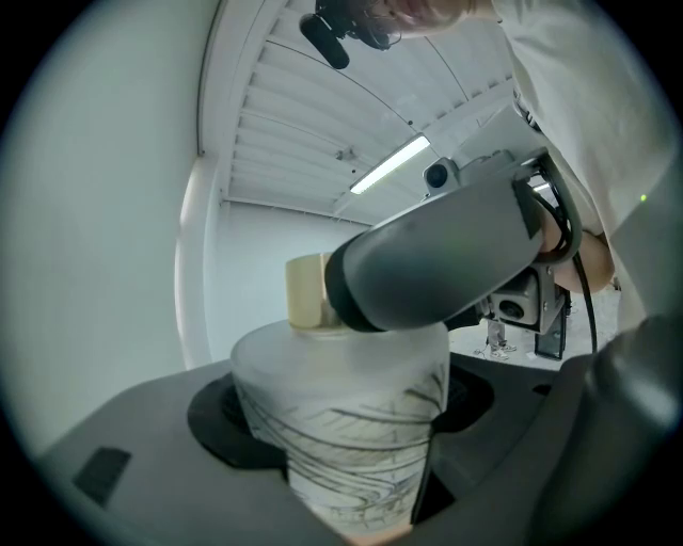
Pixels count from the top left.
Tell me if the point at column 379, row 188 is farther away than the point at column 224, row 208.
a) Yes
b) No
a)
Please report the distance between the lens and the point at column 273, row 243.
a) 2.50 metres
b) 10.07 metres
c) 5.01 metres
a)
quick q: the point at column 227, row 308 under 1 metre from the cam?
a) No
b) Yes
a)
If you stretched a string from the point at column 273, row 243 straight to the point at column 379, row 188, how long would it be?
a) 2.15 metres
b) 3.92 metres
a)
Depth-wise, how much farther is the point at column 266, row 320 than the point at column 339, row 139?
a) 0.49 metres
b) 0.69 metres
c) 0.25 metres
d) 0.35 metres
a)
